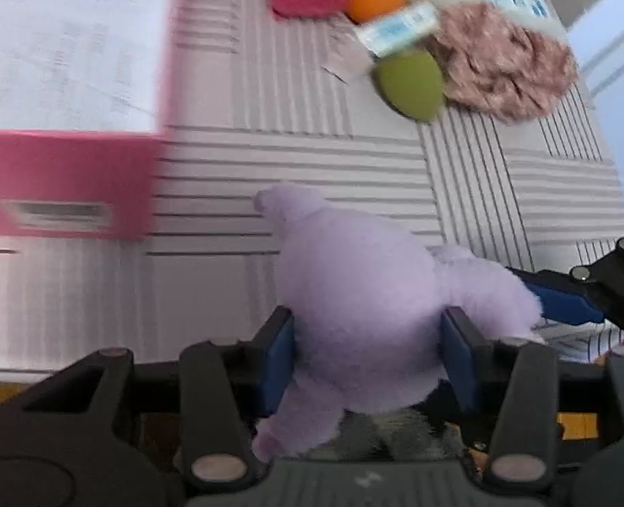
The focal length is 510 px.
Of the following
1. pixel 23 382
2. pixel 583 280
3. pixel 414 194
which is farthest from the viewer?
pixel 414 194

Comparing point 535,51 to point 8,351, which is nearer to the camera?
point 8,351

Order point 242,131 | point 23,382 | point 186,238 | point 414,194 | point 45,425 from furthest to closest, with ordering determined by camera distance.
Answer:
1. point 414,194
2. point 242,131
3. point 186,238
4. point 23,382
5. point 45,425

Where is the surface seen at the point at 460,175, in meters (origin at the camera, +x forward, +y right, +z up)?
(0.346, 0.104, 0.055)

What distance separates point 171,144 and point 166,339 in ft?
0.364

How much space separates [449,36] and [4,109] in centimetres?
29.5

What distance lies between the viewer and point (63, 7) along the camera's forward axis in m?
0.280

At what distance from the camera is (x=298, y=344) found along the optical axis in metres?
0.149

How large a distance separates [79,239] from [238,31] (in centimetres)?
17.6

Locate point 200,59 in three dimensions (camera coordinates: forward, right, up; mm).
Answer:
(307, -74, 123)

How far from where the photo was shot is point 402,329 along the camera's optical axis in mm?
143

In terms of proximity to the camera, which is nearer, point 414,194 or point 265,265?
point 265,265

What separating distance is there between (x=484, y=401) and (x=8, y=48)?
1.040 ft

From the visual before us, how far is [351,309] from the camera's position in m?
0.144

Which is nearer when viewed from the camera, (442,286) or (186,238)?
(442,286)

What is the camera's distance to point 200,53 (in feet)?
1.012

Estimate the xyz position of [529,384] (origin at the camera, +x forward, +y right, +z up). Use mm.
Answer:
(83, 38, -24)

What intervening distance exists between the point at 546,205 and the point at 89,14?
0.359 meters

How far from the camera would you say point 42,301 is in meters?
0.236

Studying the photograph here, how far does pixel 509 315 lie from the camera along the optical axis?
0.166 meters

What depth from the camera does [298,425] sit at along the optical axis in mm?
154

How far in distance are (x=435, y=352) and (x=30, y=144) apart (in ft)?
0.486

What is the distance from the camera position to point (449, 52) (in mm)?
329
